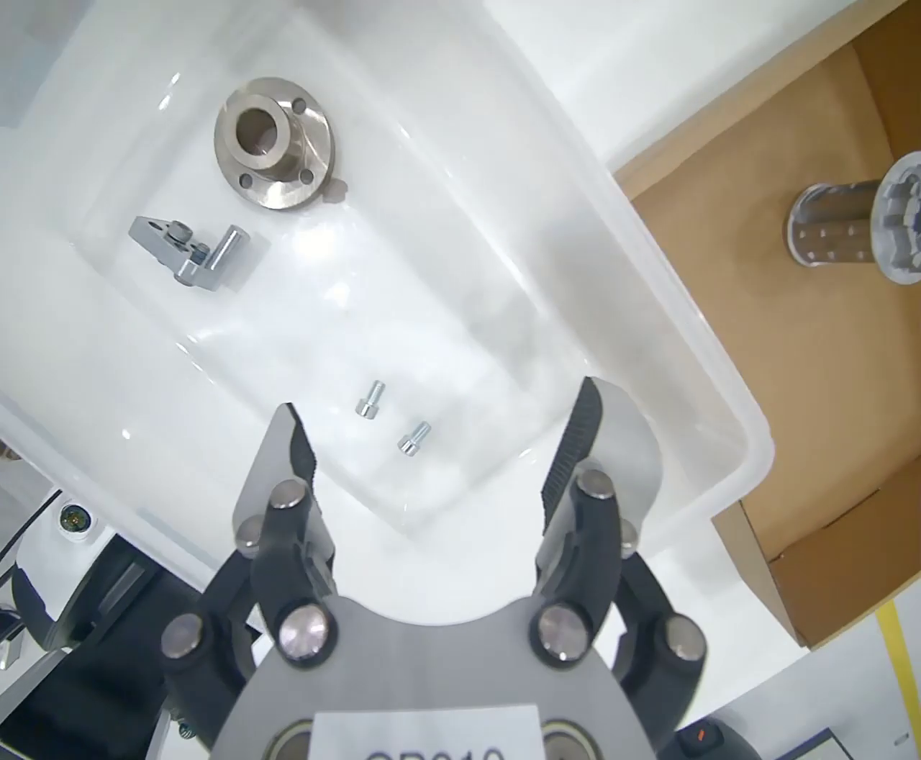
(1) Ignore everything else; how wide is the round steel flange seen at column 273, row 138?
A: 9.9cm B: 5.7cm
Solution: B
(2) Find the depth of the bolt seen at column 411, row 442.
A: 115.9cm B: 38.4cm C: 22.1cm D: 66.8cm
Solution: C
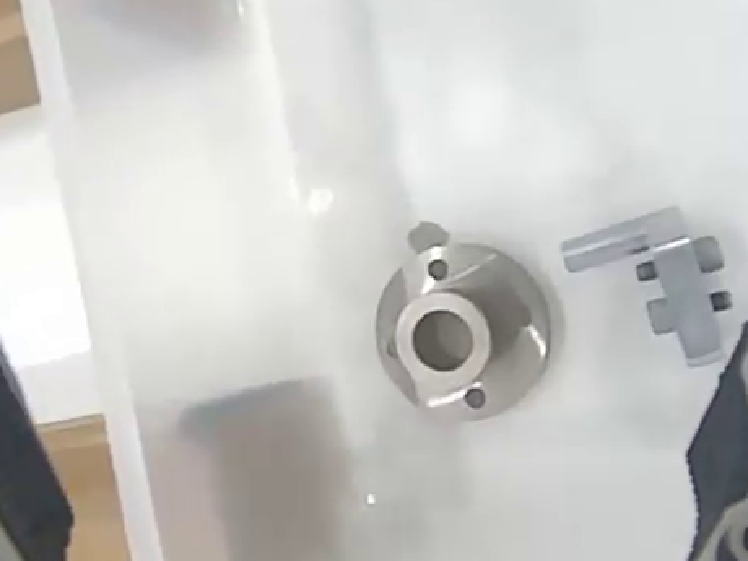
(3) Ignore everything else; how wide is the round metal flange seen at column 464, row 332?
A: 8.4cm B: 3.4cm C: 5.4cm D: 13.2cm
Solution: C
(4) Find the depth of the round metal flange seen at column 464, row 332.
A: 15.1cm B: 9.8cm C: 23.1cm
Solution: C
